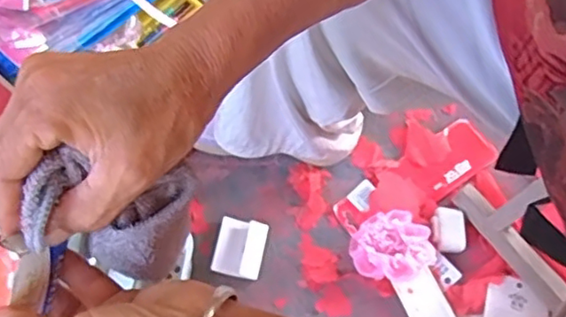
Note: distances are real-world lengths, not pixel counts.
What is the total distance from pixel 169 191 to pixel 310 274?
0.481m

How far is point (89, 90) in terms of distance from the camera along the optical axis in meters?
0.249

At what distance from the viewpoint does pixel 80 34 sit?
721mm

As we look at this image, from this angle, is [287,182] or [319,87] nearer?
[319,87]

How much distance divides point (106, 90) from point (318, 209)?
551 mm

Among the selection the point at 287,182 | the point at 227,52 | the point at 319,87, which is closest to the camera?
the point at 227,52

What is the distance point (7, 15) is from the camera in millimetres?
671

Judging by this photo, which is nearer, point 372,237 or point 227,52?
point 227,52

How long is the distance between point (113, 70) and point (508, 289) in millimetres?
623

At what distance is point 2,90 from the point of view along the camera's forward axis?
853mm

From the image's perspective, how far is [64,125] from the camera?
0.814ft

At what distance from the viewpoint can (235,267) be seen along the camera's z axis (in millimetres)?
737

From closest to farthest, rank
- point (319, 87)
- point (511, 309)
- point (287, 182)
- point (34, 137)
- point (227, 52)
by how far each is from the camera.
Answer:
point (34, 137), point (227, 52), point (319, 87), point (511, 309), point (287, 182)

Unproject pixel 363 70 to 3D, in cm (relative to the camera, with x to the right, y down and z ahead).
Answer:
(6.3, -6.9, 47.5)

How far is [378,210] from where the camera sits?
0.778 m

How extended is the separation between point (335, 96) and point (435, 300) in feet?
1.121

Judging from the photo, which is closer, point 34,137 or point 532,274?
point 34,137

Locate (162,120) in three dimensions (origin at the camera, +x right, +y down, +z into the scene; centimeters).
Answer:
(-5.3, -1.7, 26.5)

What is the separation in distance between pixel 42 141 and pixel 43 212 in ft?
0.103

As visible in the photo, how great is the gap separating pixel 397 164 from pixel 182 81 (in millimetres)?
572

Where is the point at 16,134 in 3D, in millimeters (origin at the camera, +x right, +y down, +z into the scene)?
(-109, -10, 247)

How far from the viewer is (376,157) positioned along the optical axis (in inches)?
32.02

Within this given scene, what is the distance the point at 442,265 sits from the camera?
0.747m
